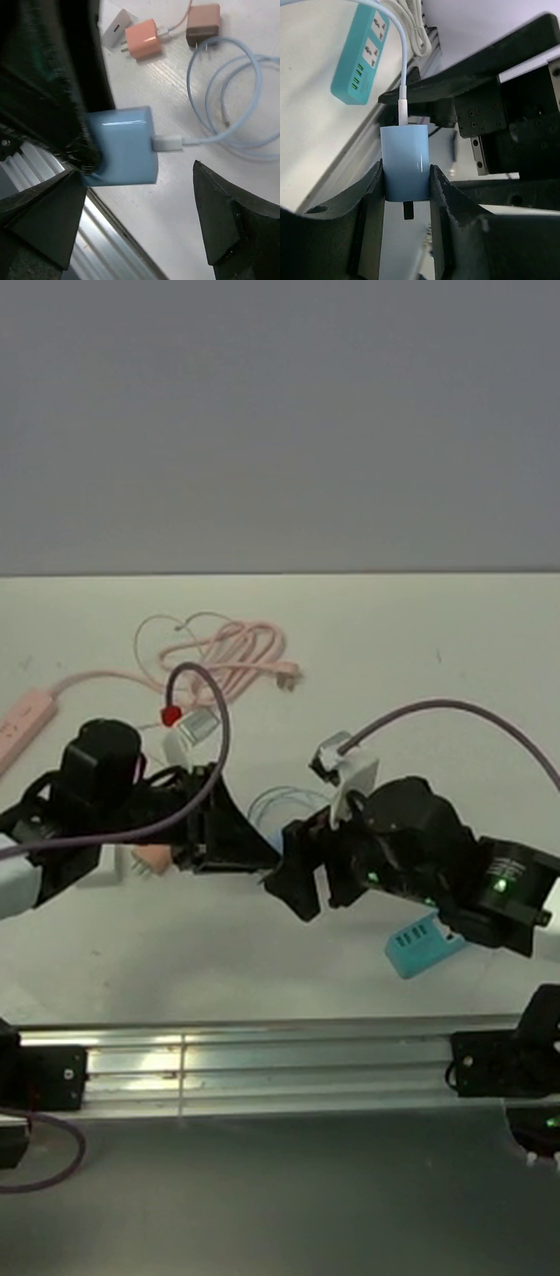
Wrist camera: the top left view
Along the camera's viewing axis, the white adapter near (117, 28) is 34.2 cm out.
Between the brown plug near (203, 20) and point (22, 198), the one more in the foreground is point (22, 198).
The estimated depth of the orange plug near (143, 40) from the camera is 31.1 cm.
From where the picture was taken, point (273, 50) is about 27.5 cm away.
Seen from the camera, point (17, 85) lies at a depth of 10.6 cm.
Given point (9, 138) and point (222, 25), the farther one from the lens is point (9, 138).
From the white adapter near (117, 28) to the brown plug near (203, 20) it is 12.9 cm.
